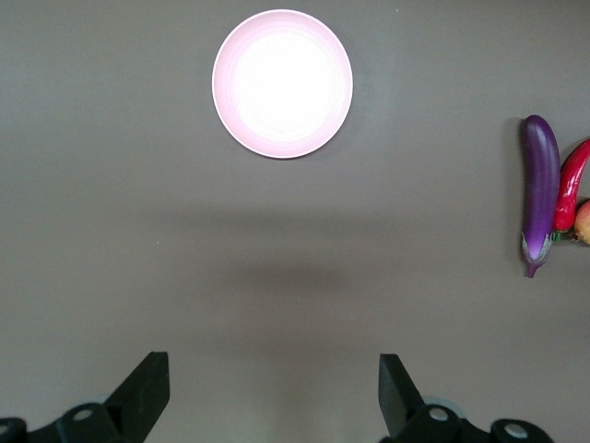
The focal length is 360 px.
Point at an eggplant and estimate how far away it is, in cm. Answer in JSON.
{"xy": [541, 152], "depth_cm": 50.6}
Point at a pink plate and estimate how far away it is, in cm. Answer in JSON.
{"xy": [281, 69], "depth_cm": 50.8}
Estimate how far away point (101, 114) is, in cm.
53.1
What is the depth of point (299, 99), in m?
0.516
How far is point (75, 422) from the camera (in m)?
0.099
